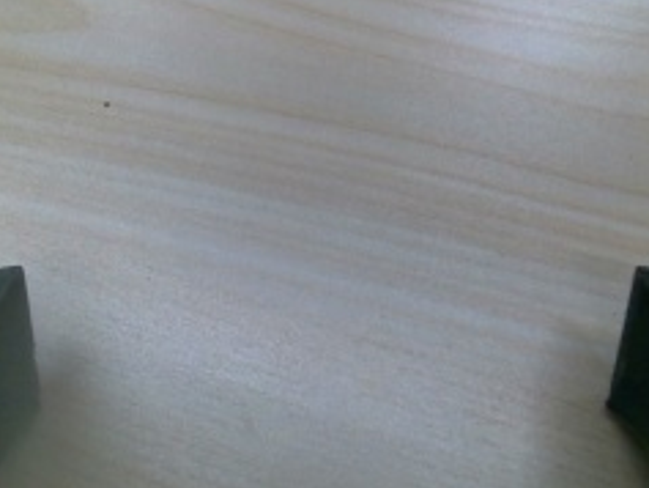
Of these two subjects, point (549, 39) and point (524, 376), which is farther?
point (549, 39)

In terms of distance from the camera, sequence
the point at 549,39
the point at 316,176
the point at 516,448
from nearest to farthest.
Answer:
the point at 516,448, the point at 316,176, the point at 549,39

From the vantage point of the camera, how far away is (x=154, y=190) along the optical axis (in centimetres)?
12.4

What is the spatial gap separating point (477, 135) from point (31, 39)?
108mm

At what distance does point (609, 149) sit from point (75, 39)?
0.126 meters

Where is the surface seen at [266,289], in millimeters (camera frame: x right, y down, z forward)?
(-11, 9, 116)

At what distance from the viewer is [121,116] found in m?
0.131

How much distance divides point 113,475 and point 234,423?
2.2 centimetres

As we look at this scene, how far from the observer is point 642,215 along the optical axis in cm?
12.9

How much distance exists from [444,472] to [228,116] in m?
0.085

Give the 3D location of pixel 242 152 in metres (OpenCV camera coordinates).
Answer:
(-0.018, -0.020, 0.129)

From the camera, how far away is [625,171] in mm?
134

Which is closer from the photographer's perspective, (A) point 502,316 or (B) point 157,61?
(A) point 502,316

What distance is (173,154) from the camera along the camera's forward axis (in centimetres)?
12.8

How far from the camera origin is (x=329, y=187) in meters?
0.127

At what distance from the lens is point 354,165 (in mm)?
130

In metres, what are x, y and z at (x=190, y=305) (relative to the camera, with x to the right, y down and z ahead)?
(-0.026, 0.012, 0.113)

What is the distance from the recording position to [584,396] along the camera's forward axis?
0.367ft

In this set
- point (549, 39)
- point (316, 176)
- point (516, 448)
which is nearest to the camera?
point (516, 448)

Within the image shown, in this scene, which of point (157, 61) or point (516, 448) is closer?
point (516, 448)

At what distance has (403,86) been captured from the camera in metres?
0.140

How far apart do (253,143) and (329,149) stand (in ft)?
0.055
